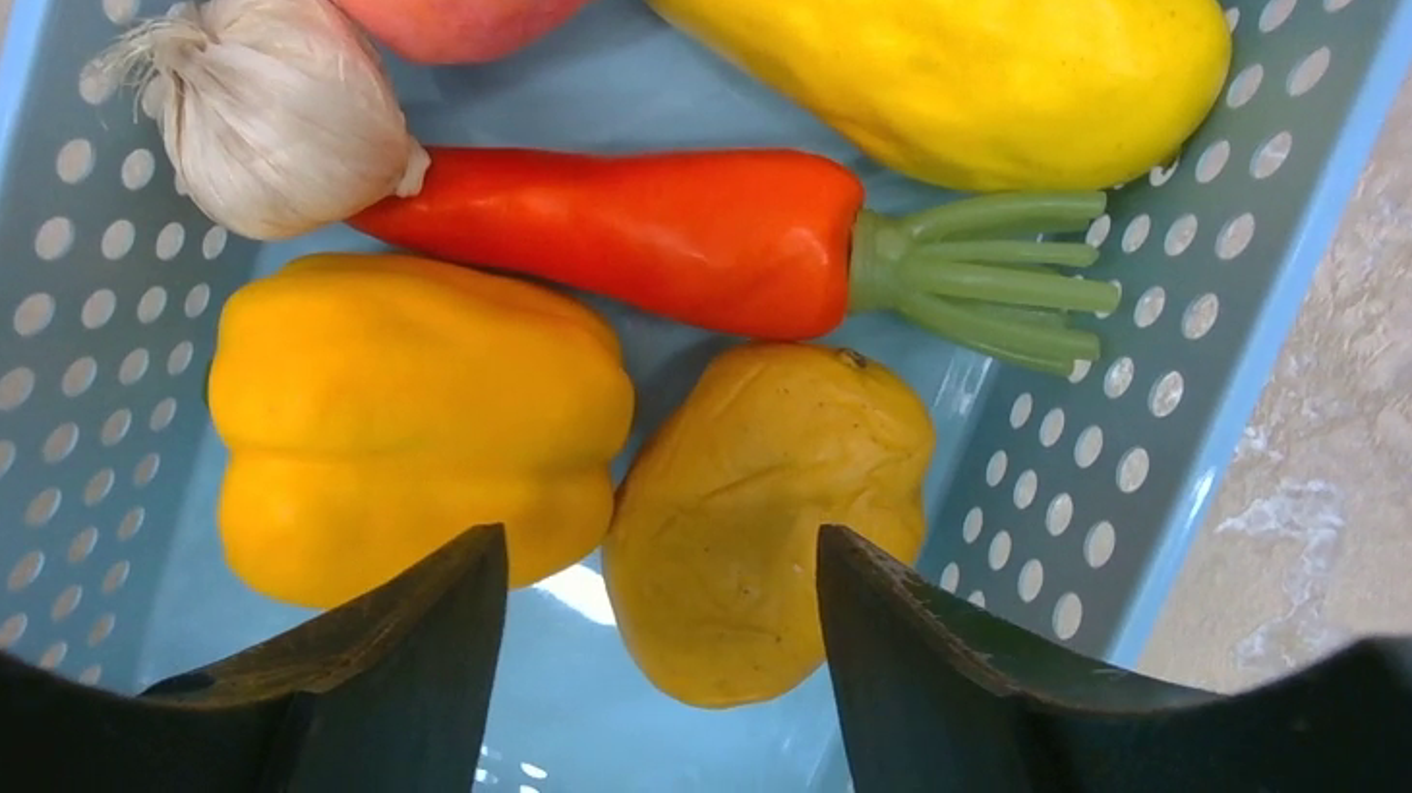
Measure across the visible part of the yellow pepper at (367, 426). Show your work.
True size: about 7.8 cm
Opposite edges: (221, 437), (630, 409)
Apparent size = sqrt((630 - 221)^2 + (437 - 409)^2) = 410 px
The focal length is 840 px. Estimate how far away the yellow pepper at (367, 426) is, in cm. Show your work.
Depth = focal length * true size / apparent size = 840 * 7.8 / 410 = 16.0 cm
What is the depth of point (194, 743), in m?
0.05
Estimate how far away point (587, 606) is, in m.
0.23
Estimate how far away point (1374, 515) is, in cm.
22.0
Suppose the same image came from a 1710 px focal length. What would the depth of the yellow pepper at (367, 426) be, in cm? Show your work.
Depth = focal length * true size / apparent size = 1710 * 7.8 / 410 = 32.5 cm
